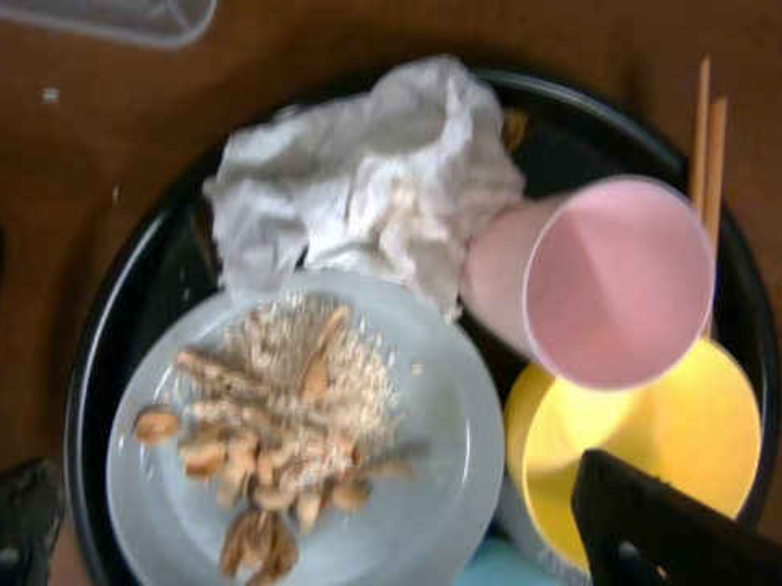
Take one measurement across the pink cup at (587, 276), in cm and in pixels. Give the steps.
True span ≈ 7.5 cm
Opposite edges: (562, 196), (622, 388)
Span in the image = √((622 - 562)² + (388 - 196)²) = 201 px
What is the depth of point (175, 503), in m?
0.252
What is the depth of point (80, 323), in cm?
24.6
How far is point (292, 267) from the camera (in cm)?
21.6
